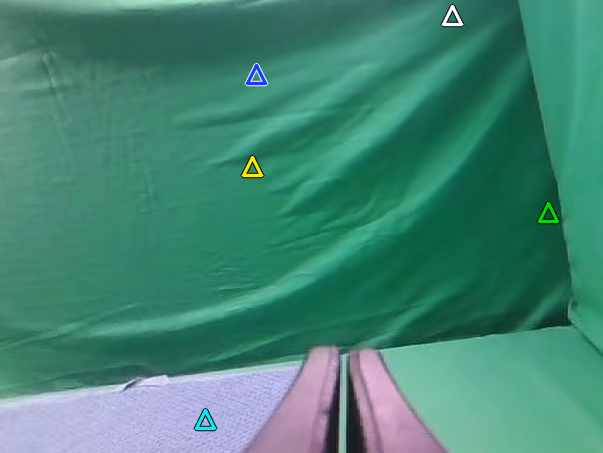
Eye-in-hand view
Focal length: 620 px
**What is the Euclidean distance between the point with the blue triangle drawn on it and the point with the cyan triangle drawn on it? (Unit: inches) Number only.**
14.9

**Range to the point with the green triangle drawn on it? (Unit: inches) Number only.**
26.7

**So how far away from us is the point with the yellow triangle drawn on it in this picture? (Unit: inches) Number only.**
28.9

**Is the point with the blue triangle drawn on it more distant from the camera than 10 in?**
Yes.

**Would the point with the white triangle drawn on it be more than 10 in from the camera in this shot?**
Yes.

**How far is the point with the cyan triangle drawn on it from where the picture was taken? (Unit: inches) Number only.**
25.3

